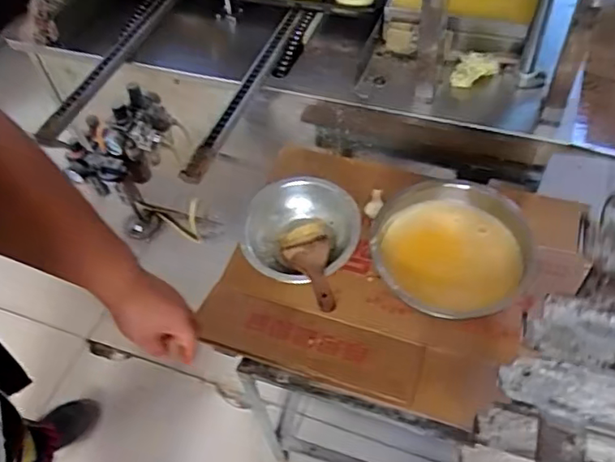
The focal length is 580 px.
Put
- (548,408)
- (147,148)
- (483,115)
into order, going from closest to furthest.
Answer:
(548,408) < (483,115) < (147,148)

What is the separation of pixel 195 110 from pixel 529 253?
2.428 ft

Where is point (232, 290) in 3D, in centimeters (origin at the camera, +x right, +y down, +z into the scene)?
(-11.9, 9.4, 91.0)

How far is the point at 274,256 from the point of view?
0.93 m

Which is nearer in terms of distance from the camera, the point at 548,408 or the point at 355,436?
the point at 548,408

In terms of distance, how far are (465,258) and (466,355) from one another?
0.14m

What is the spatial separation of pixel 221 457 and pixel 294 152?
2.379 feet

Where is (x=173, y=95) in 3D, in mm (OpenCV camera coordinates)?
(-283, -286, 1211)

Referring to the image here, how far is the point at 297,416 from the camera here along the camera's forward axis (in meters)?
1.34

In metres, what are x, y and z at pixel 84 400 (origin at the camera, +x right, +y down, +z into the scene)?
(-0.536, 0.408, 1.374)

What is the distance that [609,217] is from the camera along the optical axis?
27.7 cm

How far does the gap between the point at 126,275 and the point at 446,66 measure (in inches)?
27.60

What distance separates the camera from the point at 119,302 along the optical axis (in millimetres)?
592

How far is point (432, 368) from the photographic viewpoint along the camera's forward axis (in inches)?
31.85

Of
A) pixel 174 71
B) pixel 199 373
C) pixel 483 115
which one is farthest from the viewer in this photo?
pixel 199 373

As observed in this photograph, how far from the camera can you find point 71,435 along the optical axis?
52.00 inches

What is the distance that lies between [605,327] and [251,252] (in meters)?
0.61

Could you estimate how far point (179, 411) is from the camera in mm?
1373

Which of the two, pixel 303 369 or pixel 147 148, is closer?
pixel 303 369

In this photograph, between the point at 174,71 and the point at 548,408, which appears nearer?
the point at 548,408

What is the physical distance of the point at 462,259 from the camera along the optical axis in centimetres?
86.4

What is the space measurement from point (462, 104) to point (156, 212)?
1.01 meters

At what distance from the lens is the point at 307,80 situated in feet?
3.41
